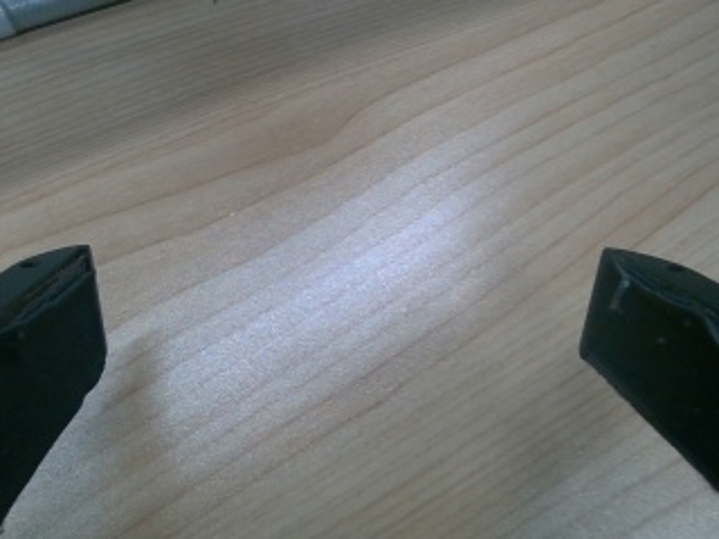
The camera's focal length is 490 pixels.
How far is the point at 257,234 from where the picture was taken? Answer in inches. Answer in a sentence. The photo places the point at 257,234 at a depth of 4.9 in.
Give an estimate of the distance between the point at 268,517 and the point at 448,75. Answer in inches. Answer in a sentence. A string stretched from the point at 268,517 to the point at 448,75 would measure 5.3 in.
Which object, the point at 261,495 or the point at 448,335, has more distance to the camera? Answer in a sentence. Of the point at 261,495 and the point at 448,335, the one farther from the camera is the point at 448,335.
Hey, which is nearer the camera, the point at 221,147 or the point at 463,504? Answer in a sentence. For the point at 221,147 versus the point at 463,504, closer to the camera is the point at 463,504.
